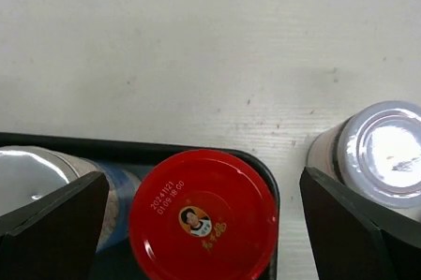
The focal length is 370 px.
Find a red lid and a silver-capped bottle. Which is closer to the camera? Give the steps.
Red lid: pixel (203, 224), depth: about 16.2 cm
Silver-capped bottle: pixel (392, 153), depth: about 20.5 cm
Comparison: 16.2 < 20.5
Answer: red lid
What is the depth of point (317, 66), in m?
0.313
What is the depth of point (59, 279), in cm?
10.3
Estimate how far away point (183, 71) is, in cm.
31.3
